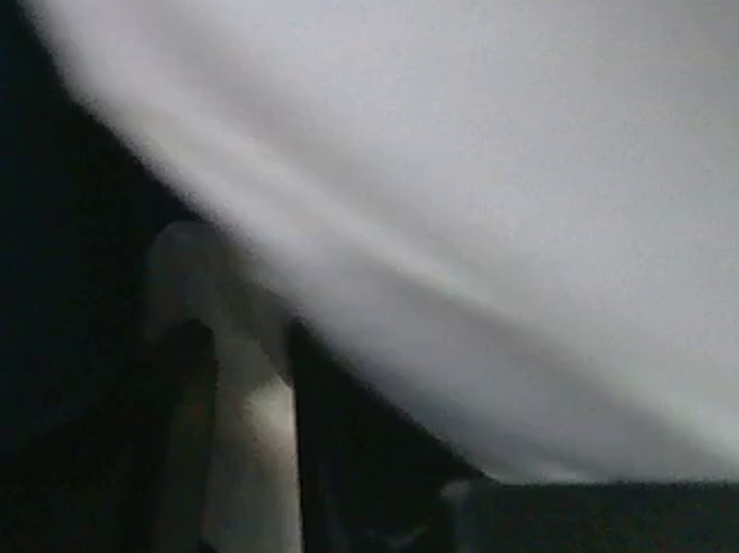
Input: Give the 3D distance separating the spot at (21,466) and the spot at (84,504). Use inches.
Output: 0.6 inches
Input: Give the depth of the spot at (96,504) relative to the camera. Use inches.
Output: 2.8 inches
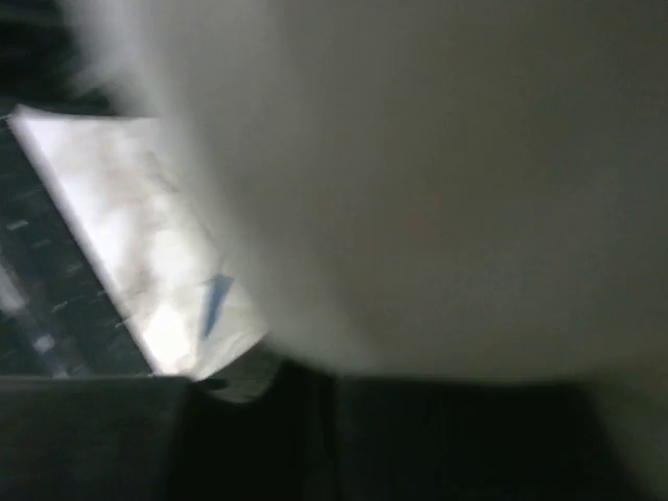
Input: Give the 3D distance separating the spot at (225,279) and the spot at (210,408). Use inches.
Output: 9.4 inches
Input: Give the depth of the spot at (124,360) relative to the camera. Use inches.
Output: 11.2 inches
